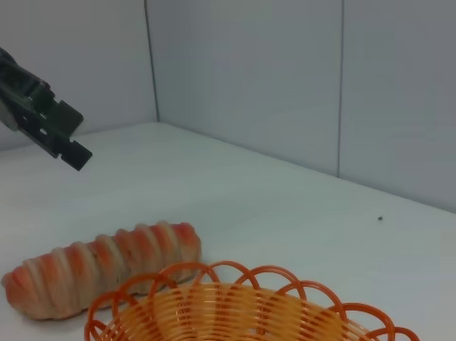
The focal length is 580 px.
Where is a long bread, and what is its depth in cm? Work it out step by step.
Position in the image: (99, 269)
Opposite edges: (9, 303), (195, 233)
Size in pixels = √((195 − 9)² + (303 − 233)²) = 199 px
True size ≈ 14.2 cm
Distance = focal length × true size ÷ size in pixels = 580 × 14.2 ÷ 199 = 41.4 cm
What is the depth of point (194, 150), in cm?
79.2
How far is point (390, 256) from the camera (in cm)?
46.0
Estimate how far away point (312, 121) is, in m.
0.666
